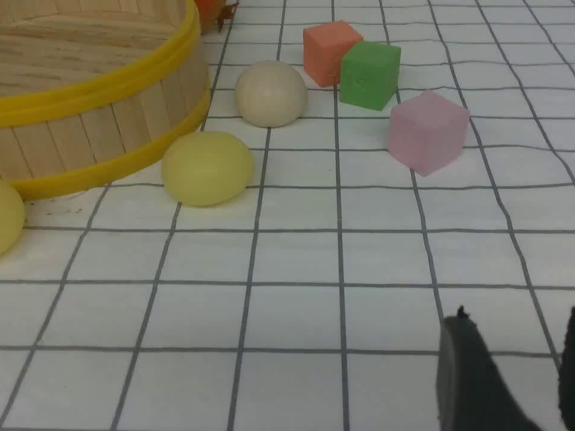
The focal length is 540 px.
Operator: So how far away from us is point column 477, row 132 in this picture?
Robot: 37.2 centimeters
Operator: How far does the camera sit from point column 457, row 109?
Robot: 32.7 centimeters
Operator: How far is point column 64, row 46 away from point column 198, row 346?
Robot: 28.2 centimeters
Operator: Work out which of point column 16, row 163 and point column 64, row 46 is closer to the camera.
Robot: point column 16, row 163
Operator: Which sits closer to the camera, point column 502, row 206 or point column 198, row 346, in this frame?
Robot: point column 198, row 346
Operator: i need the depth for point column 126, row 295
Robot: 28.5 centimeters
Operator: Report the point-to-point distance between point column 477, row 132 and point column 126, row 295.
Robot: 25.1 centimeters
